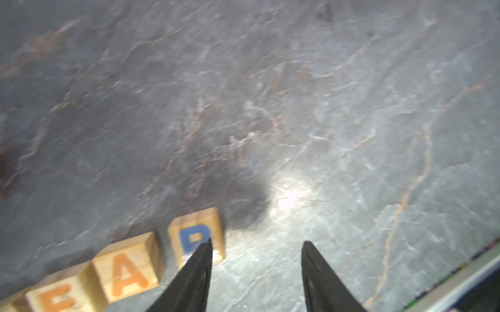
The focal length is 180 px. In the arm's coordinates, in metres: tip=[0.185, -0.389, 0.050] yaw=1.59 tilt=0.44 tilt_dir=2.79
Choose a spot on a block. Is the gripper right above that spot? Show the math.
Block: at (129, 264)
Where the gripper would land: (243, 225)
Offset right in the picture ≈ -0.069 m
Offset up in the picture ≈ -0.011 m
Picture right, in the arm's axes = (cos(yaw), sin(yaw)) = (cos(1.59), sin(1.59)) = (-0.019, 1.000)
Picture up, in the arm's axes = (-sin(yaw), cos(yaw)) = (-1.000, -0.019)
Move = offset right × picture right + offset up × picture up = -0.069 × (-0.019, 1.000) + (-0.011) × (-1.000, -0.019) = (0.012, -0.069) m
New position = tip + move = (0.185, -0.389) + (0.012, -0.069) = (0.197, -0.458) m
Distance to move = √(0.012² + (-0.069)²) = 0.070 m
Lined up (within 0.02 m)? 0.070 ≥ 0.02, so no
